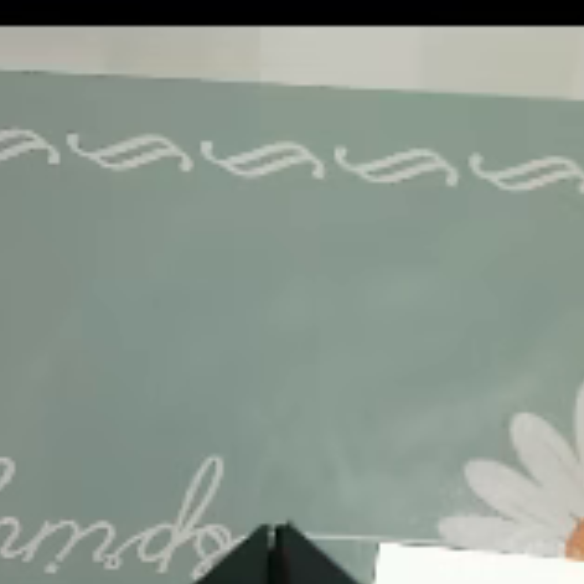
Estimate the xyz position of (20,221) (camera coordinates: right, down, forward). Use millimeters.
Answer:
(-76, -20, 239)

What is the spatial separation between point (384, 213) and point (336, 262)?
0.062 ft

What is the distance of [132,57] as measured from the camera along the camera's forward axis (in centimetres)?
22.6

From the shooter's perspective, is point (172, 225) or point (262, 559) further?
point (172, 225)

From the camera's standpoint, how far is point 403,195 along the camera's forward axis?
237 millimetres

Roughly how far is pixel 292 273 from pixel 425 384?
5.3 centimetres

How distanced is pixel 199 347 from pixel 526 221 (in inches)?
3.88

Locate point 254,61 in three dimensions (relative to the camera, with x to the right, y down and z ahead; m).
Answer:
(-0.010, -0.059, 0.226)

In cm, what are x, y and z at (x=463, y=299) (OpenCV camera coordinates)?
(4.9, 0.2, 24.6)

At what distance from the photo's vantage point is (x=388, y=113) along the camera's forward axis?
0.23 m

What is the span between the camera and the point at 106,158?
233 mm

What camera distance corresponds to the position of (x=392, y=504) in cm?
26.6

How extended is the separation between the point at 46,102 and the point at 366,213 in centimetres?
9.0

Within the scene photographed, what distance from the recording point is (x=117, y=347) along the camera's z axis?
250 mm

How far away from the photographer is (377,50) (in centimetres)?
22.6

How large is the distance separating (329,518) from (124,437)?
7.0 centimetres

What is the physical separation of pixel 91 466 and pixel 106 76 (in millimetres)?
117

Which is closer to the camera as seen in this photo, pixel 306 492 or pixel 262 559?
pixel 262 559

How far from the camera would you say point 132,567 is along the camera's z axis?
0.901 ft

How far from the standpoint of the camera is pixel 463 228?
0.24 m
